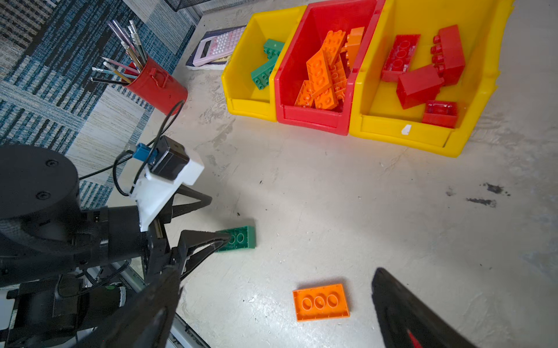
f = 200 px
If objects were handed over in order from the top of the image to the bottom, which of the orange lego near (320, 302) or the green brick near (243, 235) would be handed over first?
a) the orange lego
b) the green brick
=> b) the green brick
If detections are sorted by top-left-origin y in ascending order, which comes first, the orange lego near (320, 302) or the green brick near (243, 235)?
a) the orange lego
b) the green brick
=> b) the green brick
